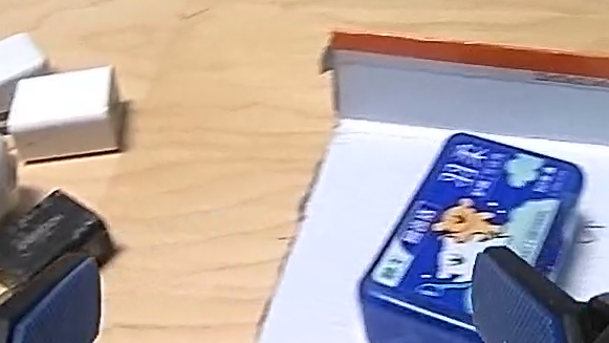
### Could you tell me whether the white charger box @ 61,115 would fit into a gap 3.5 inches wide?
yes

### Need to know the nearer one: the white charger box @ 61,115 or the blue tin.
Comparing the white charger box @ 61,115 and the blue tin, the smaller distance from the camera belongs to the blue tin.

